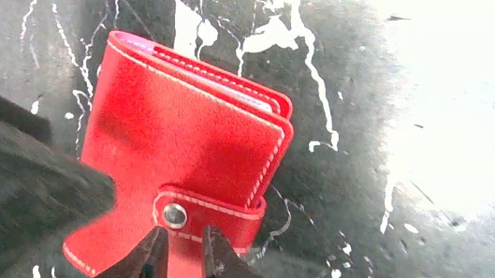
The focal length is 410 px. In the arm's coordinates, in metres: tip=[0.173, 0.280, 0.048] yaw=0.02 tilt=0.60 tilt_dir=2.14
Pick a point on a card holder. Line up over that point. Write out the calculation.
Card holder: pixel (190, 132)
Going straight down, the gripper lands at: (192, 223)
Error right in the picture ≈ -0.001 m
Error up in the picture ≈ 0.035 m
Picture right, in the arm's axes = (cos(yaw), sin(yaw)) = (cos(0.02), sin(0.02)) = (1.000, 0.020)
Picture up, in the arm's axes = (-sin(yaw), cos(yaw)) = (-0.020, 1.000)
Move = error right × picture right + error up × picture up = -0.001 × (1.000, 0.020) + 0.035 × (-0.020, 1.000) = (-0.002, 0.035) m
Target = tip + move = (0.173, 0.280) + (-0.002, 0.035) = (0.171, 0.315) m
Distance to move = √((-0.002)² + 0.035²) = 0.035 m
Lined up already (within 0.02 m)? 0.035 ≥ 0.02, so no
